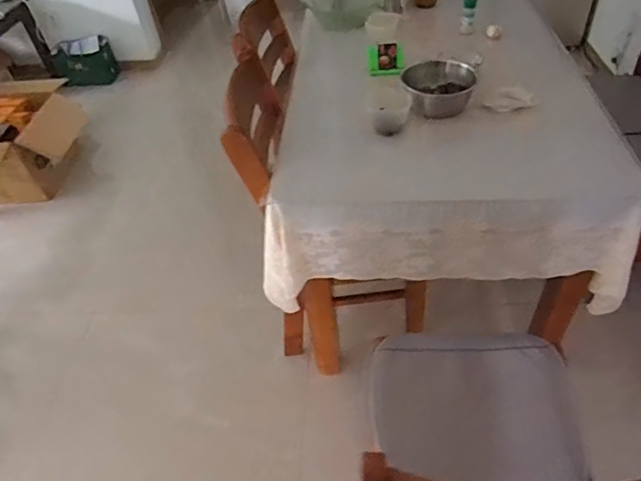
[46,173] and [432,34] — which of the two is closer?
[432,34]

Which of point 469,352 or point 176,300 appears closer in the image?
point 469,352

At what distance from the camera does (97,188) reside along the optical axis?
2.395 meters

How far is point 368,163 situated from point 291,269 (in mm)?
331

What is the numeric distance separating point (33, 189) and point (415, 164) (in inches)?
67.07

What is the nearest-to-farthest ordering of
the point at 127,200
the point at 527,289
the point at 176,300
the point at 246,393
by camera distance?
the point at 246,393
the point at 527,289
the point at 176,300
the point at 127,200

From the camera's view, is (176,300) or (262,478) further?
(176,300)

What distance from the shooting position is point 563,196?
92.4 centimetres

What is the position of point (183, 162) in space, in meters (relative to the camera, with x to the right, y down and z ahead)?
(-0.738, -0.426, 2.682)

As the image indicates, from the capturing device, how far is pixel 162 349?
64.22 inches

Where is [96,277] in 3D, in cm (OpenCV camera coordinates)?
(-101.2, 16.8, 227.1)

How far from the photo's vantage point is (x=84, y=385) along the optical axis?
1.558 metres

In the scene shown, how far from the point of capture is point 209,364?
5.193 ft

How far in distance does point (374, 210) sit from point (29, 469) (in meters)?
1.169

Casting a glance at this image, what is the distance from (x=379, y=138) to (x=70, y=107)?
180.4 centimetres

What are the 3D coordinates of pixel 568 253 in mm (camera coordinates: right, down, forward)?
(576, 30, 1075)

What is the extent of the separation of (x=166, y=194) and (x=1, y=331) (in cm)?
91.0

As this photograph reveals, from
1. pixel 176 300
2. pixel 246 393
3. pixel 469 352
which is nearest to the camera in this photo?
pixel 469 352

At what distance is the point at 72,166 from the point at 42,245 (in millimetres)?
395

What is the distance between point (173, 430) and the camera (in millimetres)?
1414

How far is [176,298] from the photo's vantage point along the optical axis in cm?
188.9

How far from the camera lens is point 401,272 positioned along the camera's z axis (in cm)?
114.3

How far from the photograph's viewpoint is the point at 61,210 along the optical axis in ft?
7.233
